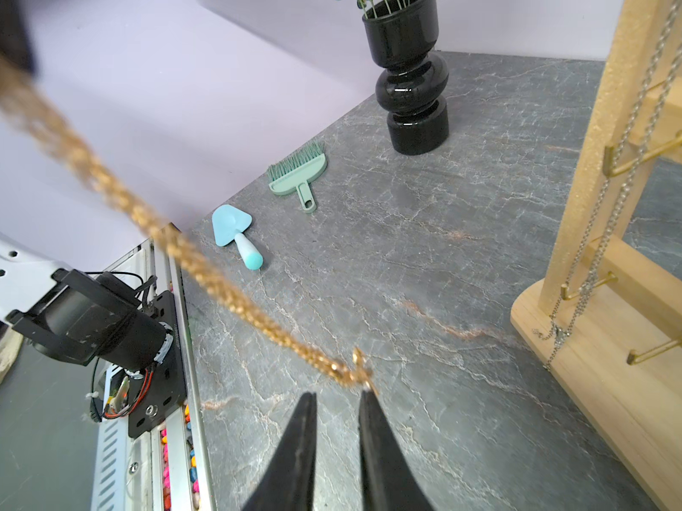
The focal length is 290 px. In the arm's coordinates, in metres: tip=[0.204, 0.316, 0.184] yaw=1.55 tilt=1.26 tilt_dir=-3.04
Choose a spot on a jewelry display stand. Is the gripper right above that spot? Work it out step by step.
Jewelry display stand: pixel (651, 394)
Where the gripper would land: (422, 486)
Gap right in the image ≈ 0.157 m
Gap up in the image ≈ 0.037 m
Image right, in the arm's axes = (cos(yaw), sin(yaw)) = (cos(1.55), sin(1.55)) = (0.021, 1.000)
Image up, in the arm's axes = (-sin(yaw), cos(yaw)) = (-1.000, 0.021)
Move = gap right · image right + gap up · image up = 0.157 · (0.021, 1.000) + 0.037 · (-1.000, 0.021) = (-0.034, 0.158) m
Goal = tip + move = (0.204, 0.316) + (-0.034, 0.158) = (0.170, 0.474) m
Length of the move = √((-0.034)² + 0.158²) = 0.162 m
Lined up (within 0.02 m)? 0.162 ≥ 0.02, so no
